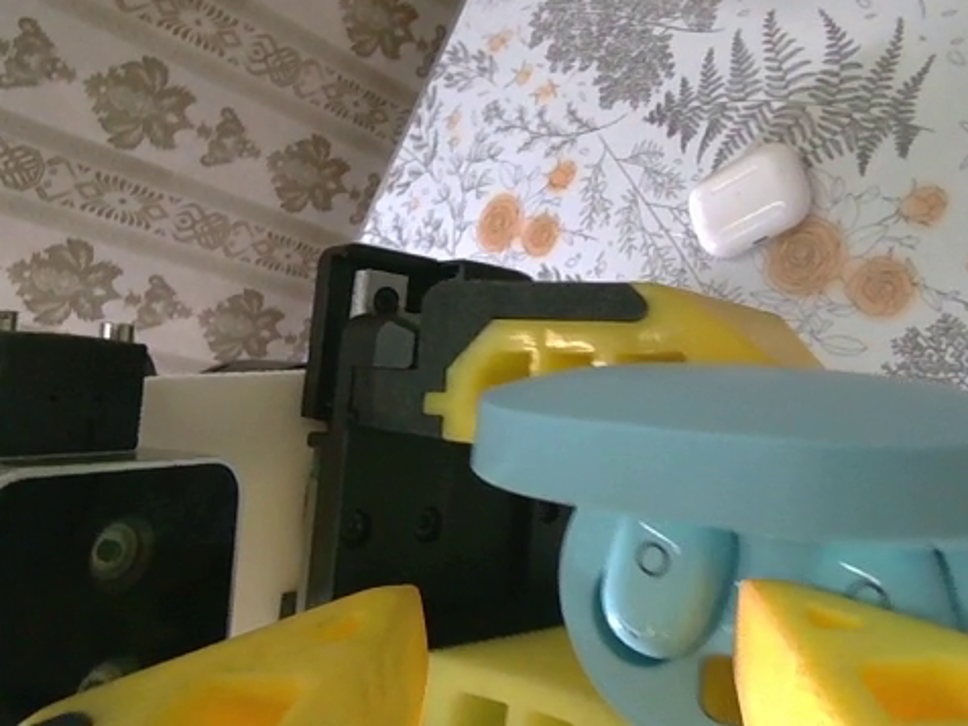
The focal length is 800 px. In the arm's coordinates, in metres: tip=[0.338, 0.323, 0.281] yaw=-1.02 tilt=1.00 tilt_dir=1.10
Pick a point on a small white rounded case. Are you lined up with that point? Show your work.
Small white rounded case: at (751, 202)
Going straight down, the gripper lands at: (625, 620)
Gap right in the picture ≈ -0.081 m (measured in the arm's xy plane; from this camera angle, the point appears right of the landing spot)
Gap up in the picture ≈ 0.186 m
Picture right, in the arm's axes = (cos(yaw), sin(yaw)) = (cos(-1.02), sin(-1.02)) = (0.523, -0.852)
Picture up, in the arm's axes = (-sin(yaw), cos(yaw)) = (0.852, 0.523)
Move = gap right * picture right + gap up * picture up = -0.081 * (0.523, -0.852) + 0.186 * (0.852, 0.523) = (0.116, 0.166) m
New position = tip + move = (0.338, 0.323) + (0.116, 0.166) = (0.454, 0.489) m
Distance to move = sqrt(0.116^2 + 0.166^2) = 0.203 m
Lined up (within 0.02 m)? 0.203 >= 0.02, so no
